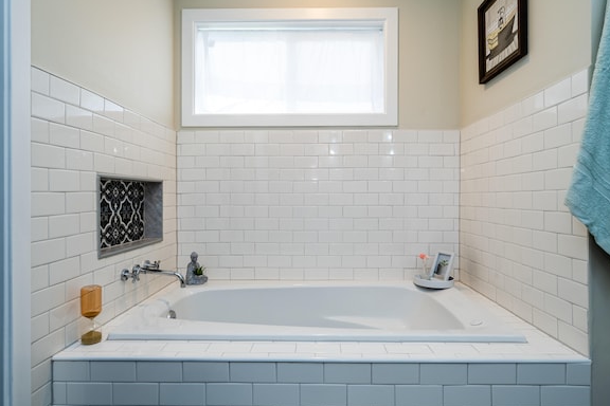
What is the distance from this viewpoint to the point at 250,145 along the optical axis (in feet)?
6.93

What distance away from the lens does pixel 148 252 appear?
5.86 feet

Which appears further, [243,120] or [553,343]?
[243,120]

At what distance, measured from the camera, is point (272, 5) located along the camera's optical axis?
81.8 inches

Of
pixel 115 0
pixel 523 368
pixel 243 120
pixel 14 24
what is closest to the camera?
pixel 14 24

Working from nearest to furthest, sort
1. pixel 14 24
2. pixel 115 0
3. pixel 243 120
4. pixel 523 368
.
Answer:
pixel 14 24
pixel 523 368
pixel 115 0
pixel 243 120

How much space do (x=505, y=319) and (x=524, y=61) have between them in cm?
117

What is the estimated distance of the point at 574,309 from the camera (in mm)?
1183

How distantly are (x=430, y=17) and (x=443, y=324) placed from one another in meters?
1.88

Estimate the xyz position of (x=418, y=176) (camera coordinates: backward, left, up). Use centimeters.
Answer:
(-212, -74, 18)

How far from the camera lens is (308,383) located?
113 cm

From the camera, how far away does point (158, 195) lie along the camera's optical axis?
1.94 m

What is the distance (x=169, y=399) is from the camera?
1.13m

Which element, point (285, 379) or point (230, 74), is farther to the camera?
point (230, 74)

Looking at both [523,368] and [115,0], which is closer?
[523,368]

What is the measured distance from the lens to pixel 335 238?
214 centimetres

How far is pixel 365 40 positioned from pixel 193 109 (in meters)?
1.25

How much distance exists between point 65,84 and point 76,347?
0.97 m

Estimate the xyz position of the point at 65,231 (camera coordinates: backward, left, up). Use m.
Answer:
(-1.17, 0.87, -0.10)

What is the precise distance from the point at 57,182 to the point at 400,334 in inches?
54.3

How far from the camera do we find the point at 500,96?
1663 millimetres

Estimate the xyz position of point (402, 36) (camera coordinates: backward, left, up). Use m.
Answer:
(-2.09, -0.64, 1.09)

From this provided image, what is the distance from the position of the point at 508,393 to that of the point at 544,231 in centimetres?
64
